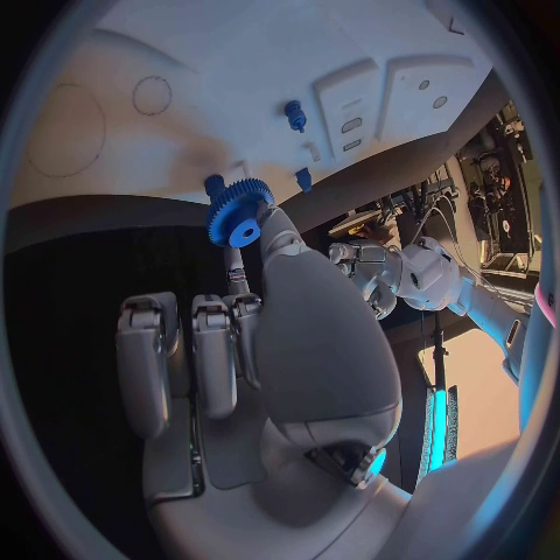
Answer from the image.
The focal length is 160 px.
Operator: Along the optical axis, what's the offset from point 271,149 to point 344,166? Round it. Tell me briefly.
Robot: Point 344,166 is farther from the camera than point 271,149 by 7 cm.
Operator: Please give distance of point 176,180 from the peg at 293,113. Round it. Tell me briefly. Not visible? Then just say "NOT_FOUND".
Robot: Straight-line distance, point 176,180 to the peg at 293,113: 12 cm.
